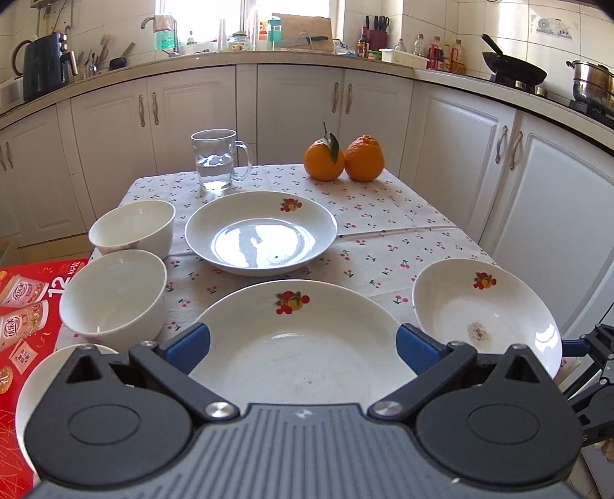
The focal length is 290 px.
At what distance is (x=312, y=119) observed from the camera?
115.0 cm

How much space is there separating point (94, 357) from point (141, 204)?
305 millimetres

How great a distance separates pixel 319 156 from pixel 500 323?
0.397 m

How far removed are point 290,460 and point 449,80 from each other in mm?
1240

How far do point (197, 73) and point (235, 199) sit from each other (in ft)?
2.883

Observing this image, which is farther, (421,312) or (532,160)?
(532,160)

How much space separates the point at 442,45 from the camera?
3.820ft

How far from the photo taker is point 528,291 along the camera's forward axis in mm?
257

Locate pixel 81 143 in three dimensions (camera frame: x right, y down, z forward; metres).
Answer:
(-0.959, -0.493, 0.882)

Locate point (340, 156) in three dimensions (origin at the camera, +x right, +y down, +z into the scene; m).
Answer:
(0.066, -0.185, 0.497)

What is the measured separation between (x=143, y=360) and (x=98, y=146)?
1.292 metres

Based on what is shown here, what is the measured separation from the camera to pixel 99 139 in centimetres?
90.7

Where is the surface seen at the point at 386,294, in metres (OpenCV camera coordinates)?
(0.087, 0.039, 0.293)

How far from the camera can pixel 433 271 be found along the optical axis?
28.1 cm

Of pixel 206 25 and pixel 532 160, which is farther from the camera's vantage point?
pixel 206 25

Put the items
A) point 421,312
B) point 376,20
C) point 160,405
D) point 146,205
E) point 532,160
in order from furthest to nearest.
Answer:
point 376,20, point 532,160, point 146,205, point 421,312, point 160,405

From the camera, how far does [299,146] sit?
1213 mm

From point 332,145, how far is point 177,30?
131.0 centimetres

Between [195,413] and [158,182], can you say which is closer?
[195,413]

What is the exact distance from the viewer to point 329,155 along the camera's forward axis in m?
0.485

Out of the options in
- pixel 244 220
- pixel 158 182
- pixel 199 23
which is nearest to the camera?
pixel 244 220

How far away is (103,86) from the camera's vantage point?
779mm

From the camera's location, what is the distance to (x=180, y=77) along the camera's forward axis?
0.883 m
